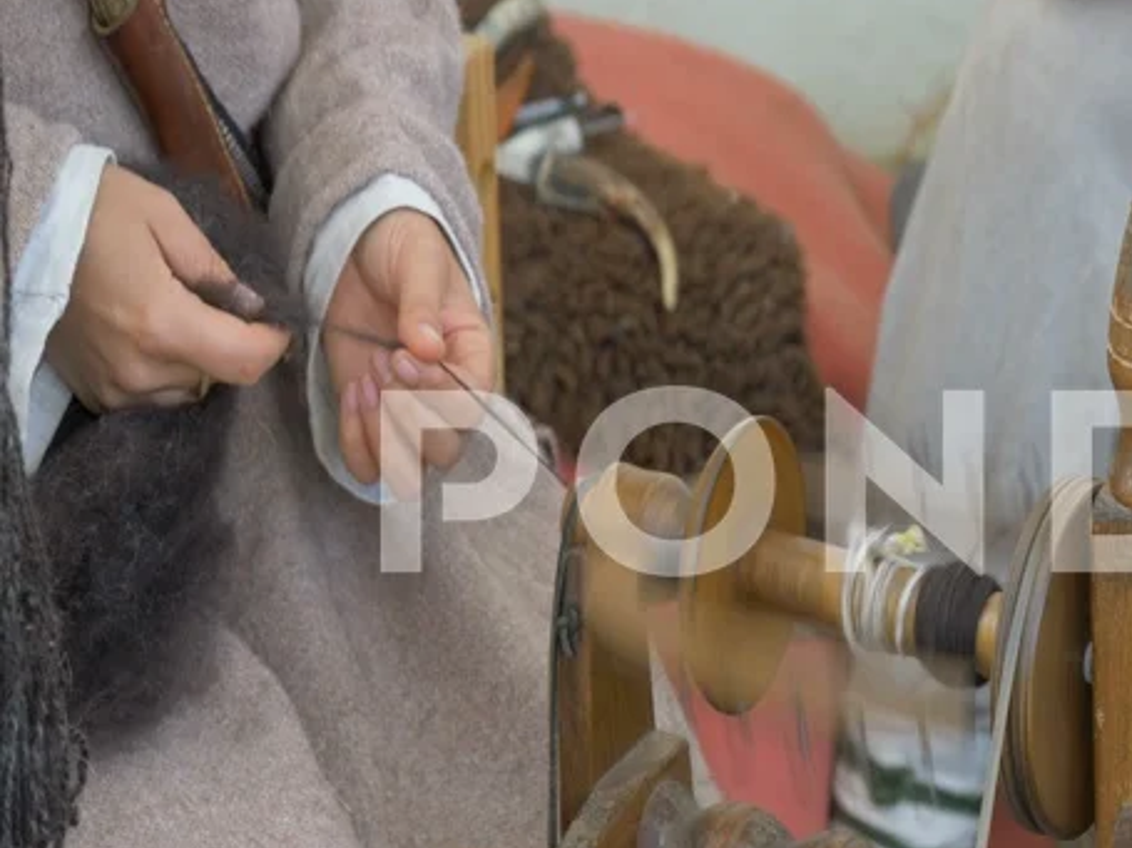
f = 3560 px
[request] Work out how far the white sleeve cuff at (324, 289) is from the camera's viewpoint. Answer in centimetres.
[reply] I'd say 148.2 centimetres.
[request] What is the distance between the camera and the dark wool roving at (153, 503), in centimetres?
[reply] The camera is 140.7 centimetres from the dark wool roving at (153, 503).
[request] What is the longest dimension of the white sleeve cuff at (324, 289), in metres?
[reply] 0.125 metres, roughly.
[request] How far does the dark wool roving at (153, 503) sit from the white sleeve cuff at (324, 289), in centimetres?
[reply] approx 12.9 centimetres
